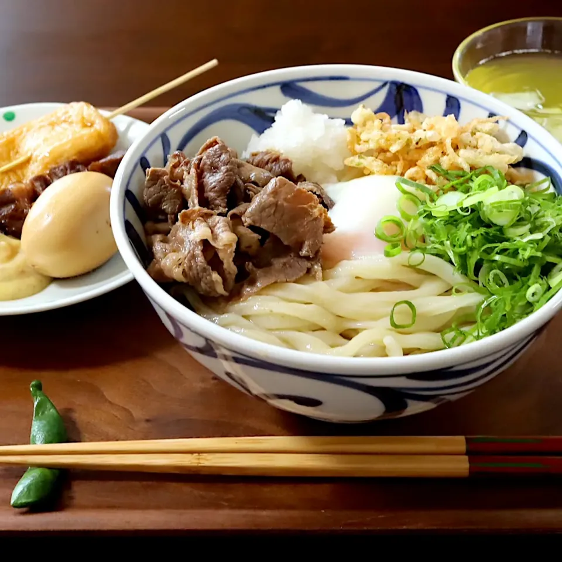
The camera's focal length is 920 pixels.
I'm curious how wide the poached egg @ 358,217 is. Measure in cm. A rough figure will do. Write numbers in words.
Four centimetres
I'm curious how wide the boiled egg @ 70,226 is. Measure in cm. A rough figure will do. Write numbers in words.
Four centimetres
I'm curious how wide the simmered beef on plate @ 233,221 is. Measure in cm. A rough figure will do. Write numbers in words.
Six centimetres
